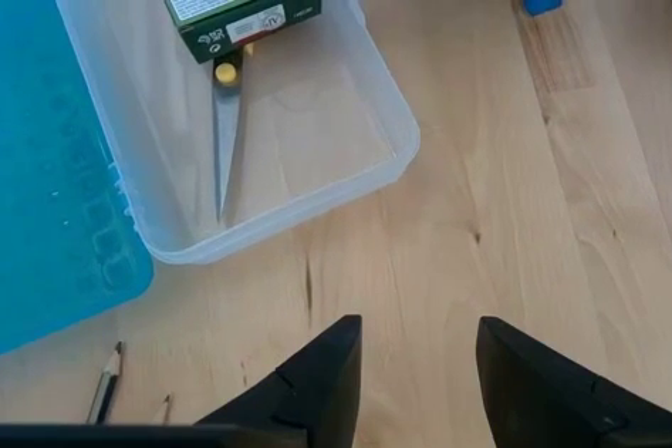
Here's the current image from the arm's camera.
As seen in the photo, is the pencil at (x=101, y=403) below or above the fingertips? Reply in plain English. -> In the photo, the pencil at (x=101, y=403) is below the fingertips.
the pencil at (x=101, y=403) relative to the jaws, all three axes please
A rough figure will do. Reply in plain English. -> Go 143 mm left, 83 mm down and 84 mm forward.
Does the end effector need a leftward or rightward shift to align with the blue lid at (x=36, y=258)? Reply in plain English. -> Going by the photo, left.
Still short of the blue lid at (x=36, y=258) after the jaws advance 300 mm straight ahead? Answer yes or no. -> no
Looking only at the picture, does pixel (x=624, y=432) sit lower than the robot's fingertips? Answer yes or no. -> Yes.
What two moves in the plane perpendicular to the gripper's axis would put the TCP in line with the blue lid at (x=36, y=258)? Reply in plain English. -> The sideways and vertical offset from the gripper's axis to the blue lid at (x=36, y=258) is 181 mm left and 21 mm down.
